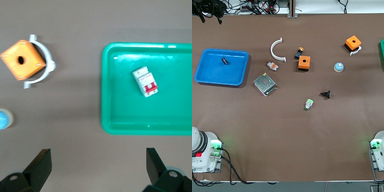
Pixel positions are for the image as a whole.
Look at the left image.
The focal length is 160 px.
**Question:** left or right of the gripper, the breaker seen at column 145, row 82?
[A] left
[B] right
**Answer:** B

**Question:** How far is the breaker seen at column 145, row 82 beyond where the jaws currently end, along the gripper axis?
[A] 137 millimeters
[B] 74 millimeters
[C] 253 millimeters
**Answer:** C

